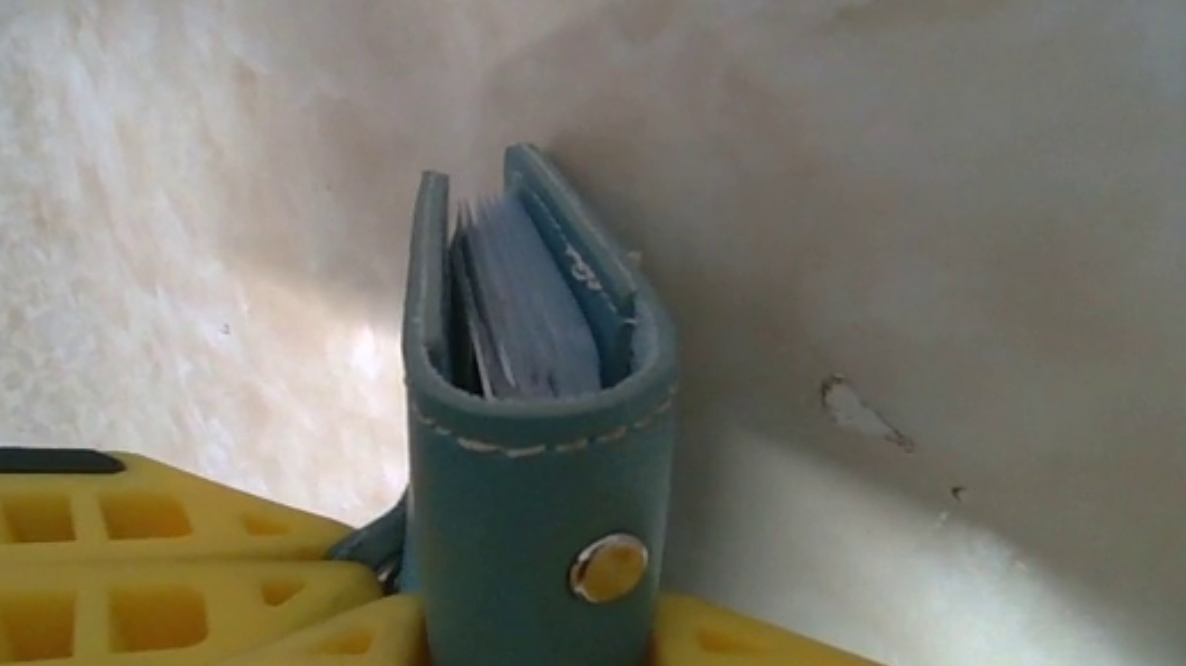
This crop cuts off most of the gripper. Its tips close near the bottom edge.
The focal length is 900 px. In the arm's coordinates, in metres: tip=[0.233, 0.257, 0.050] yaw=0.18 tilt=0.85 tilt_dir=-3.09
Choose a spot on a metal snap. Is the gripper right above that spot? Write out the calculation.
Metal snap: at (603, 568)
Spot straight below the gripper: (765, 495)
Error right in the image ≈ 0.012 m (measured in the arm's xy plane; from this camera angle, the point appears left of the landing spot)
Error up in the image ≈ 0.018 m (measured in the arm's xy plane; from this camera angle, the point appears below the landing spot)
Image right, in the arm's axes = (cos(yaw), sin(yaw)) = (cos(0.18), sin(0.18)) = (0.984, 0.179)
Image up, in the arm's axes = (-sin(yaw), cos(yaw)) = (-0.179, 0.984)
Move = error right * image right + error up * image up = 0.012 * (0.984, 0.179) + 0.018 * (-0.179, 0.984) = (0.009, 0.020) m
New position = tip + move = (0.233, 0.257) + (0.009, 0.020) = (0.242, 0.277) m
Distance to move = sqrt(0.009^2 + 0.020^2) = 0.022 m
Lined up (within 0.02 m)? 0.022 >= 0.02, so no
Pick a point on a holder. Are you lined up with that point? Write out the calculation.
Holder: at (534, 495)
Spot straight below the gripper: (765, 495)
Error right in the image ≈ 0.010 m (measured in the arm's xy plane; from this camera angle, the point appears left of the landing spot)
Error up in the image ≈ 0.026 m
Image right, in the arm's axes = (cos(yaw), sin(yaw)) = (cos(0.18), sin(0.18)) = (0.984, 0.179)
Image up, in the arm's axes = (-sin(yaw), cos(yaw)) = (-0.179, 0.984)
Move = error right * image right + error up * image up = 0.010 * (0.984, 0.179) + 0.026 * (-0.179, 0.984) = (0.005, 0.027) m
New position = tip + move = (0.233, 0.257) + (0.005, 0.027) = (0.238, 0.284) m
Distance to move = sqrt(0.005^2 + 0.027^2) = 0.027 m
Lined up (within 0.02 m)? 0.027 >= 0.02, so no
